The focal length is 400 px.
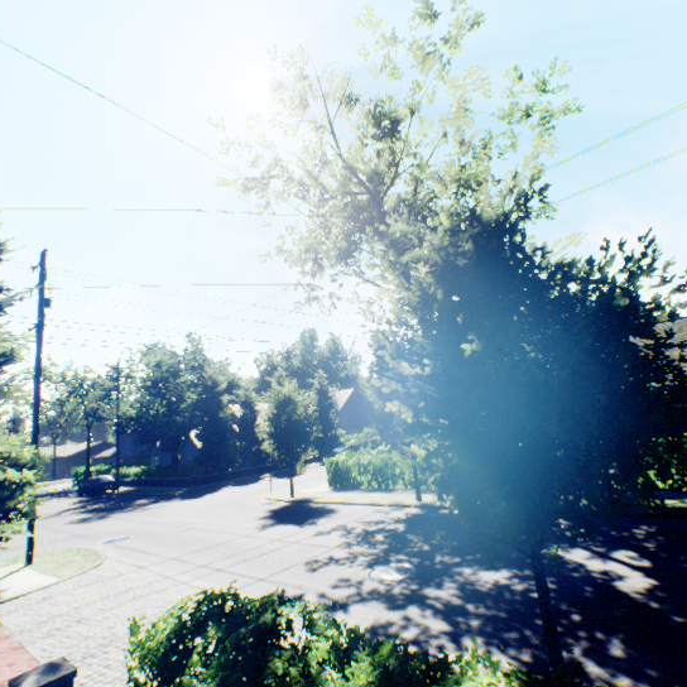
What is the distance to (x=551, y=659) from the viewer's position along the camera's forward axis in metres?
4.53

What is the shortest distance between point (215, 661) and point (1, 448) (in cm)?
1254

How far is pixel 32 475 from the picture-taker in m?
11.6

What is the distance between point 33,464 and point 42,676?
36.6ft

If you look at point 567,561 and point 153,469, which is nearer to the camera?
point 567,561

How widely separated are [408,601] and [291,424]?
1454 cm

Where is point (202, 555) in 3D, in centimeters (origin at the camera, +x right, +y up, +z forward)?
(-446, -672, 1291)

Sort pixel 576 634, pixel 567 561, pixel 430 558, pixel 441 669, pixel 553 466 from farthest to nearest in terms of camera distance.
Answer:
pixel 430 558 > pixel 567 561 > pixel 576 634 > pixel 553 466 > pixel 441 669

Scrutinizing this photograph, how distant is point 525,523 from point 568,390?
6.20ft

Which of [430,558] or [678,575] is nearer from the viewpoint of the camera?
[678,575]

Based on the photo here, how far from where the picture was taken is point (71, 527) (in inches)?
841

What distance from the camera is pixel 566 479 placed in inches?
176

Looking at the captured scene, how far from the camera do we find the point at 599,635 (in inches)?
237

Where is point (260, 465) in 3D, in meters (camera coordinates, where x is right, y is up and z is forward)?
(-8.05, -11.91, 39.66)

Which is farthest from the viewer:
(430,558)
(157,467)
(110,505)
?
(157,467)

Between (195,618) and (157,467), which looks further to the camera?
(157,467)

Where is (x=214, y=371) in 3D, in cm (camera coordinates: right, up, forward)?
(-1260, -276, 3961)

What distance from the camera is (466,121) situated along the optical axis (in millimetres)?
18765

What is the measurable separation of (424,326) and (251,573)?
887 centimetres

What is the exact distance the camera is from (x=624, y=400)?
4.24 m

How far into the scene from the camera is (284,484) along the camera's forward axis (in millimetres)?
29174

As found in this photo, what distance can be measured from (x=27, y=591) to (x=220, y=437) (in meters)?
27.7

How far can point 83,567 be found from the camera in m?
12.8
